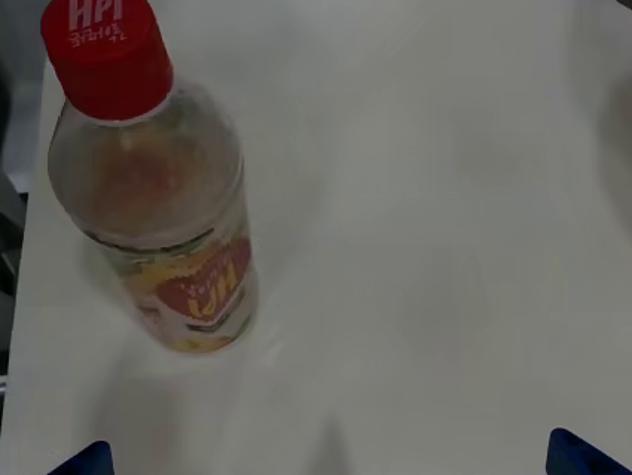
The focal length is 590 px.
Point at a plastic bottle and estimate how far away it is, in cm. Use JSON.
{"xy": [161, 182], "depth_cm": 18.5}
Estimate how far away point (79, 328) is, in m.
0.324
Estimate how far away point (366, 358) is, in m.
0.333
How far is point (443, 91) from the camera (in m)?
0.416
